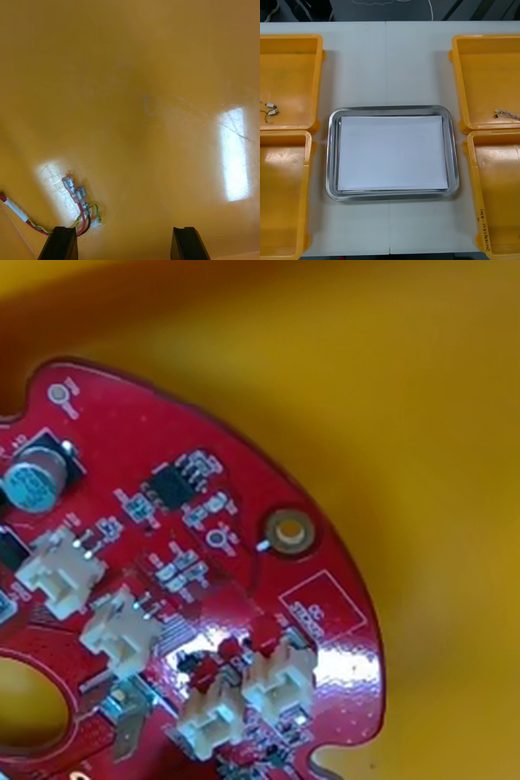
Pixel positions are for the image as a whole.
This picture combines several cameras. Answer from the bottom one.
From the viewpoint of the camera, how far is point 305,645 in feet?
0.332

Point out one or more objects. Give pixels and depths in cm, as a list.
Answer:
- circuit board [169,548]: 9.6 cm

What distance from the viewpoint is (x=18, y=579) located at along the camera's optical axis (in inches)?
3.85

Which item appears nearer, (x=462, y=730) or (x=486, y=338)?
(x=486, y=338)

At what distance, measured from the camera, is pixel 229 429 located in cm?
9.0

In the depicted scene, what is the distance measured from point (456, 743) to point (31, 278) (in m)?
0.096

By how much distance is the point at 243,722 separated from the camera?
0.101 metres

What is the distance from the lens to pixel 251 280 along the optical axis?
0.094 m

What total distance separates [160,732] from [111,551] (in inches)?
1.17

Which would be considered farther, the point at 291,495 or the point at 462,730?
the point at 462,730

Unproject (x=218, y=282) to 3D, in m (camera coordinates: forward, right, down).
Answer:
(0.094, -0.005, -0.030)

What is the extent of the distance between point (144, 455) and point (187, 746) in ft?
0.147

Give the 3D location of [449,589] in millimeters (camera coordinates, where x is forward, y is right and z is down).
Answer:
(114, 28, 10)

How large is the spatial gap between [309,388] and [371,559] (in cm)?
2.7

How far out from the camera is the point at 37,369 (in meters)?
0.088

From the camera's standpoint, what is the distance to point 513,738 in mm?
126

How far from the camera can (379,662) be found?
0.336 feet
